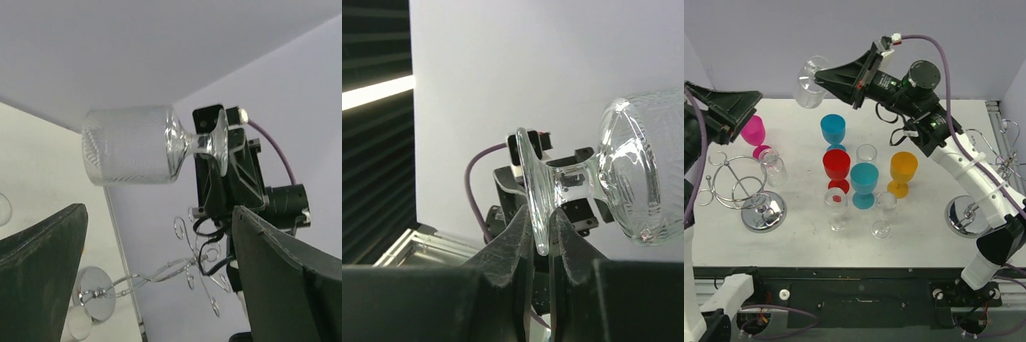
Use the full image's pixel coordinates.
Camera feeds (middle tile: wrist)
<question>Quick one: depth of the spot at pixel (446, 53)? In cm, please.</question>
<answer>about 64.3 centimeters</answer>
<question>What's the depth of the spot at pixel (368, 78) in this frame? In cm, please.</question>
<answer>about 212.8 centimeters</answer>
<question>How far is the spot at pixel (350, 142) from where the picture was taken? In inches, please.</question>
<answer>about 90.2 inches</answer>
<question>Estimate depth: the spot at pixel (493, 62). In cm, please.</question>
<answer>about 62.2 centimeters</answer>
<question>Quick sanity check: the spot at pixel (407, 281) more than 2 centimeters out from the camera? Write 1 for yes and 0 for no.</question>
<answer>1</answer>
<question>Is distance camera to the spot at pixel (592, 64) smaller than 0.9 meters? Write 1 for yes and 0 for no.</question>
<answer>1</answer>
